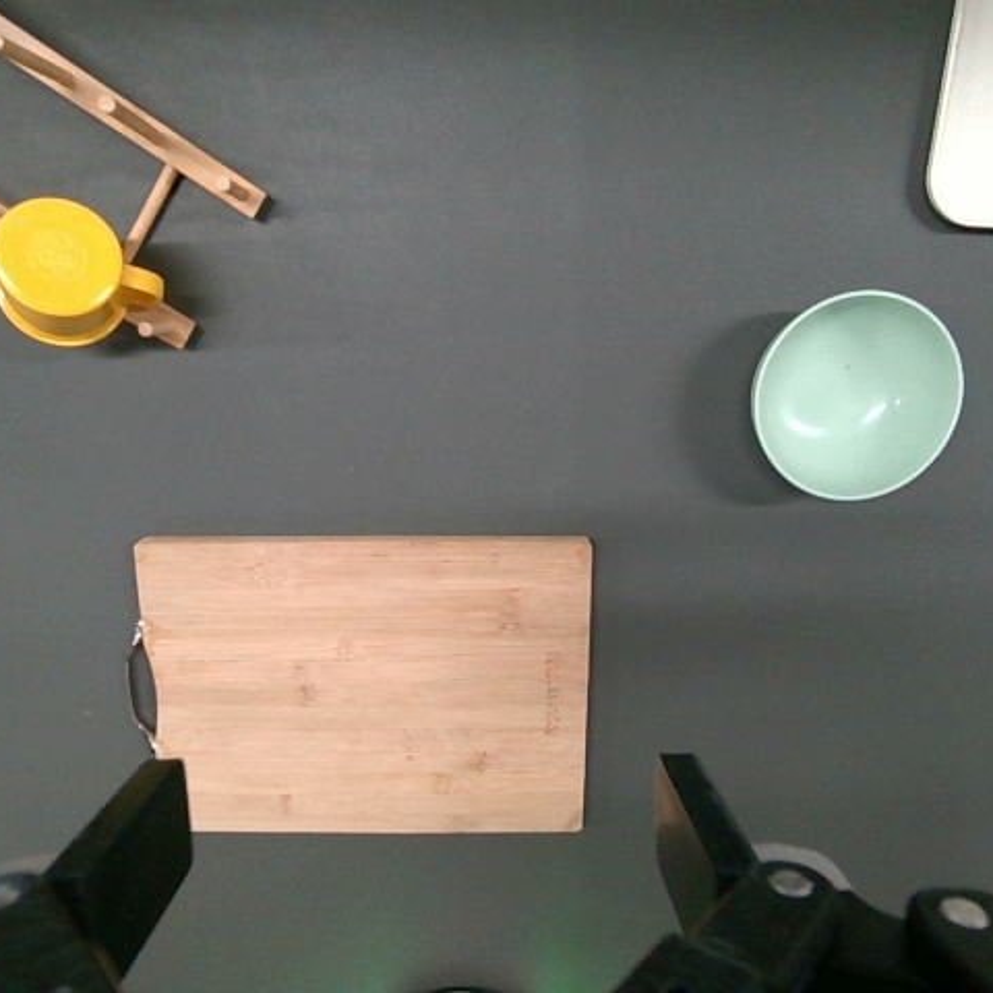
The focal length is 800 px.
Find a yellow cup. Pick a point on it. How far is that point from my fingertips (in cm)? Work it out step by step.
Where the fingertips would meet: pixel (425, 808), depth ≈ 16.4 cm
Yellow cup: pixel (67, 288), depth ≈ 44.6 cm
Ahead = object depth - fingertip depth = 44.6 - 16.4 = 28.2 cm
Right of the fingertips ≈ -21.9 cm
Down from the fingertips ≈ -18.4 cm
Distance = sqrt(ahead^2 + right^2 + down^2) = sqrt(28.2^2 + (-21.9)^2 + (-18.4)^2) = 40.2 cm
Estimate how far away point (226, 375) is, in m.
0.564
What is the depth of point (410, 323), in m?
0.555
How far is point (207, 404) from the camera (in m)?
0.568
